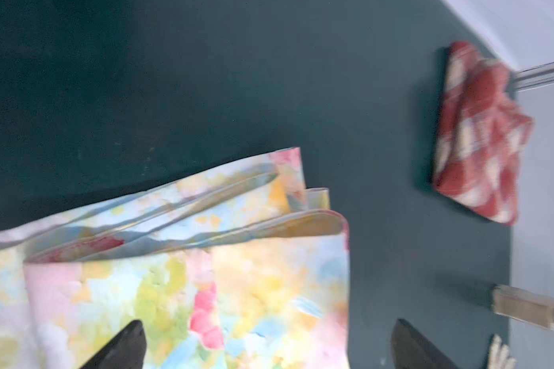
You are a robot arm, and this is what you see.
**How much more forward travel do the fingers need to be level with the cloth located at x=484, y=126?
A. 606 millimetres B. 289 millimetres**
B

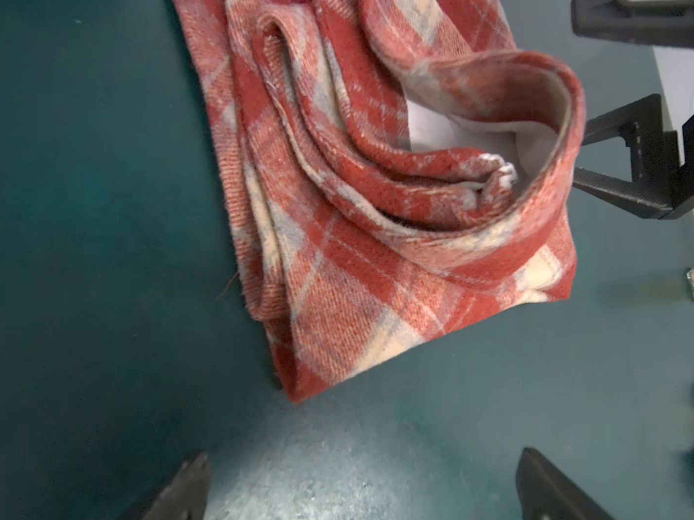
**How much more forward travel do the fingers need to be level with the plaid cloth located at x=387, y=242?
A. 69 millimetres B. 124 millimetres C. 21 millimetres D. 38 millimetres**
A

